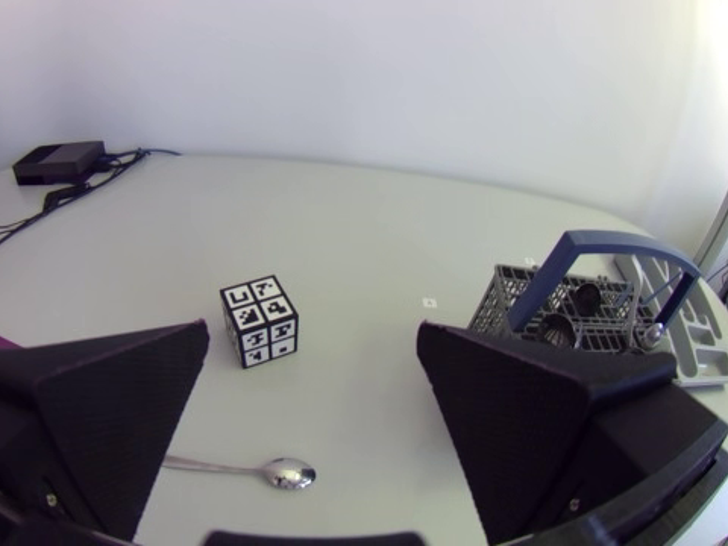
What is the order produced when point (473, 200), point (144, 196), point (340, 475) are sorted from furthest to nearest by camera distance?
point (473, 200) → point (144, 196) → point (340, 475)

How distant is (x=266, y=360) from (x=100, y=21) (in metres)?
0.761

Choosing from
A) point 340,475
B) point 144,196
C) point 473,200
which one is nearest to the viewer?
point 340,475

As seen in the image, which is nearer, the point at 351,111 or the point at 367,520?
the point at 367,520

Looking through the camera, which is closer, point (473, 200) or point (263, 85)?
point (263, 85)

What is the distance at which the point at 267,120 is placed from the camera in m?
0.630

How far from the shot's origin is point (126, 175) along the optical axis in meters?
0.567

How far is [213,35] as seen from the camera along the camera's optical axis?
1.624 feet

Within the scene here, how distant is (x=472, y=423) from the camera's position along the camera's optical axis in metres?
0.080

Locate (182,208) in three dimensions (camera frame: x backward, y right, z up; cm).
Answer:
(-50.7, -29.9, 10.5)

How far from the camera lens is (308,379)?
0.329 m

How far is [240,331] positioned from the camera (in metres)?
0.286

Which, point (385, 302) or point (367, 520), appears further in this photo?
point (385, 302)

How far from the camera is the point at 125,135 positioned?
60.6 cm

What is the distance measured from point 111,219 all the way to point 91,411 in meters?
0.565

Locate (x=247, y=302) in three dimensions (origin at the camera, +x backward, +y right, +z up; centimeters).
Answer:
(-31.1, -10.9, -2.9)

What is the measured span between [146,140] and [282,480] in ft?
2.435

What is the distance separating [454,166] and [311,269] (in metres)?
0.448

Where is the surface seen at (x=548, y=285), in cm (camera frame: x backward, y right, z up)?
(-22.5, 13.4, -1.1)

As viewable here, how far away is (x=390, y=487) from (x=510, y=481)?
0.798 ft

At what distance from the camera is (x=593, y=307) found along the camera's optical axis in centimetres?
27.1

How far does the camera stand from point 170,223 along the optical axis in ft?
1.551

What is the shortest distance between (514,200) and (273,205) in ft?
1.692
